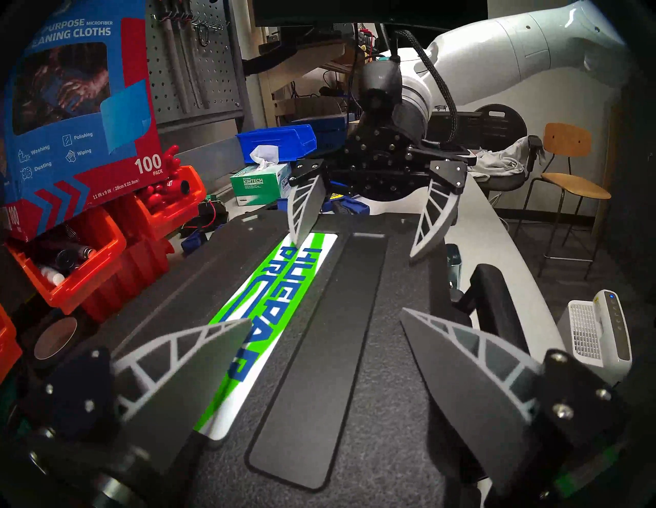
Input: Compute the norm of the vector from the point at (185, 319) to the point at (407, 435). Answer in m. Number only.
Output: 0.119
Input: Compute the norm of the vector from the point at (342, 400) to the point at (510, 329). Answer in m. Number only.
Output: 0.089
Input: Compute the norm of the vector from the point at (176, 403) to the point at (465, 77). Answer in m. Number only.
Output: 0.370
Input: Is the point at (185, 319) at a shallower depth than the point at (186, 115)?
Output: yes
Input: What depth does the camera see the point at (176, 403) at, in m? Number only.
Output: 0.064
Input: Which is at a greater distance from the camera, the point at (510, 329) or the point at (407, 435)?
Output: point at (510, 329)
Input: The point at (342, 400) or the point at (465, 77): which one is farther away from the camera?
Output: point at (465, 77)
